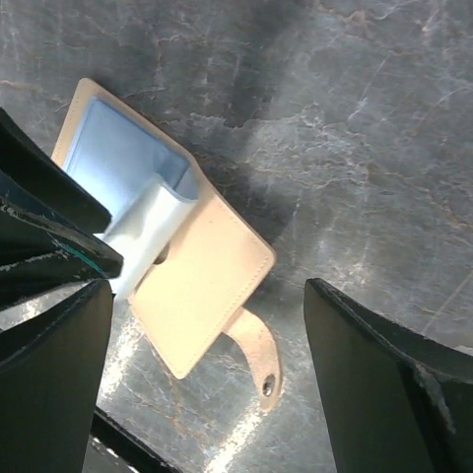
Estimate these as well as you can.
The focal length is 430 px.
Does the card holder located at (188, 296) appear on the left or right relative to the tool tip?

left

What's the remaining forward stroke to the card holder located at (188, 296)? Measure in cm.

4.1 cm

